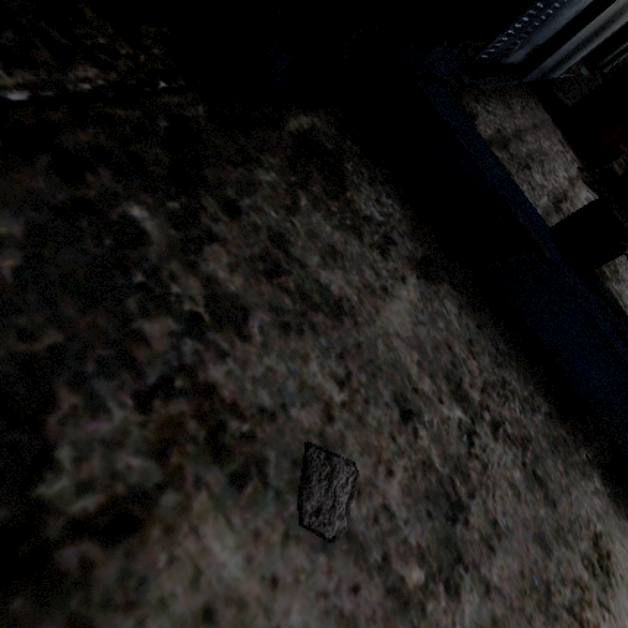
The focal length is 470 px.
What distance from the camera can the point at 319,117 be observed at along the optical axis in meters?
1.48

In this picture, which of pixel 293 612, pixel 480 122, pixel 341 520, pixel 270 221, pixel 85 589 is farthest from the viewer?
pixel 480 122

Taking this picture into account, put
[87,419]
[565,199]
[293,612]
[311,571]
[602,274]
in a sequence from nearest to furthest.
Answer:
1. [87,419]
2. [293,612]
3. [311,571]
4. [602,274]
5. [565,199]

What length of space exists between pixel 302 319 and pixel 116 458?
0.49m

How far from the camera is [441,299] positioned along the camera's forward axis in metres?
1.46

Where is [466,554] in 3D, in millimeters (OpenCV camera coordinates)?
(335, 532, 1015)

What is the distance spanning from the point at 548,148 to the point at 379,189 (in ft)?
8.44

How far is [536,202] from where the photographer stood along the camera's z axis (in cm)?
264

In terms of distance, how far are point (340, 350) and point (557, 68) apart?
16.1 ft

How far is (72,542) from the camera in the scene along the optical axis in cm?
57

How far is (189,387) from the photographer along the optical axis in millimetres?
775

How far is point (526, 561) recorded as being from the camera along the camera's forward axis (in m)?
1.14

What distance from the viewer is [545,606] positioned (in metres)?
1.11

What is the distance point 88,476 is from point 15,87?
0.68 metres

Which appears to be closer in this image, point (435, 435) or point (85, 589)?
point (85, 589)

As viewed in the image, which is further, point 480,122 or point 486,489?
point 480,122

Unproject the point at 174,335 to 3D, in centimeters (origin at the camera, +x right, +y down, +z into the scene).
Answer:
(-24, 4, 80)

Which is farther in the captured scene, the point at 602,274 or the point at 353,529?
the point at 602,274

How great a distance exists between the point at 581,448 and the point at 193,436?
1456mm

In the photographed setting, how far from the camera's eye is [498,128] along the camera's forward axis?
9.25 ft

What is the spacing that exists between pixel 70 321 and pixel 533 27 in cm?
332

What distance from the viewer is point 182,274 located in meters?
0.87

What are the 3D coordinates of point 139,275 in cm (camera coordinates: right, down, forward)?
(-30, -6, 81)
